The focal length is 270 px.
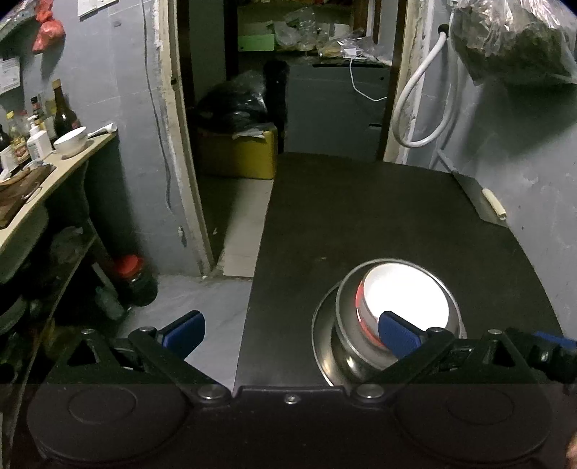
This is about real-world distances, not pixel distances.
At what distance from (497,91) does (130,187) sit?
1.201 meters

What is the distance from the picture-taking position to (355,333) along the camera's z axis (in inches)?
8.54

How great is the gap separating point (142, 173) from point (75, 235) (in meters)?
0.384

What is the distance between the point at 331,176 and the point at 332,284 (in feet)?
0.827

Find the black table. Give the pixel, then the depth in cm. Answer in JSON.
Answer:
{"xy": [360, 216], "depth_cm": 41.4}

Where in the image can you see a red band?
[367,330]

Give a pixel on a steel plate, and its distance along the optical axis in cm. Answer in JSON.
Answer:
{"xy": [320, 335], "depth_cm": 23.8}

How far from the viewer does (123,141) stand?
0.753 m

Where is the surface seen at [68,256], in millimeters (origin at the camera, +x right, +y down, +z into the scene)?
(-855, 29, 769)

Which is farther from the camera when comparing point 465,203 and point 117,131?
point 117,131

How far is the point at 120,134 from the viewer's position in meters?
0.735

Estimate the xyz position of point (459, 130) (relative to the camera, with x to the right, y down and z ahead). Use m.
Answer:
(0.462, -0.325, 0.586)

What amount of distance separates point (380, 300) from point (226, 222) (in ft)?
4.595

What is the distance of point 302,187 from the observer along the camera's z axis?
46.5 cm

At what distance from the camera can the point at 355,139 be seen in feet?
3.712

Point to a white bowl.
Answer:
(70, 141)

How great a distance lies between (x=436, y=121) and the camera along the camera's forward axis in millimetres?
660

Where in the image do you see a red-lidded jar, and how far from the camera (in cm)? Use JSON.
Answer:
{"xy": [132, 276], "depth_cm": 100.9}

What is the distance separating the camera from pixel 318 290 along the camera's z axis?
31.2cm

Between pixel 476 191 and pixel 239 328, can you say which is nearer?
pixel 476 191

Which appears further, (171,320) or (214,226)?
(214,226)

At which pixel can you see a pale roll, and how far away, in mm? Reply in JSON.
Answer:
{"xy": [494, 203], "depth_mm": 449}

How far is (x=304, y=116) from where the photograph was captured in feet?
3.517
